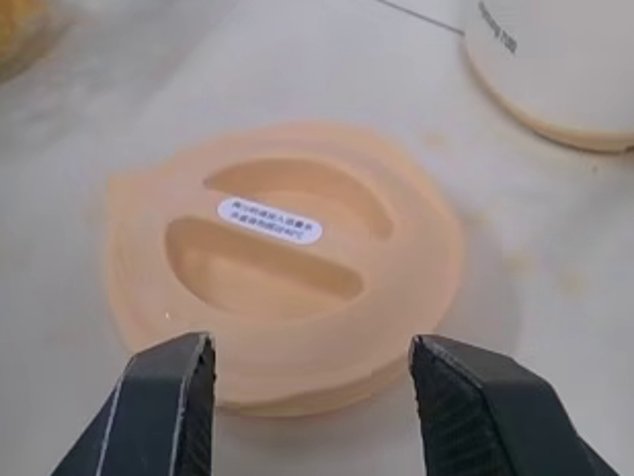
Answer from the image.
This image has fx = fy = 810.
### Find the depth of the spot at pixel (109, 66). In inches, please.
16

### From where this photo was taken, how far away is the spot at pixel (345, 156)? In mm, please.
337

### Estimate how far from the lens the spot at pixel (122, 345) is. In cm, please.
28

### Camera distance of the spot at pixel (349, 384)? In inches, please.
11

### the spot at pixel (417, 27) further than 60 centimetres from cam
no

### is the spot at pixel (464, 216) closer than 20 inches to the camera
yes

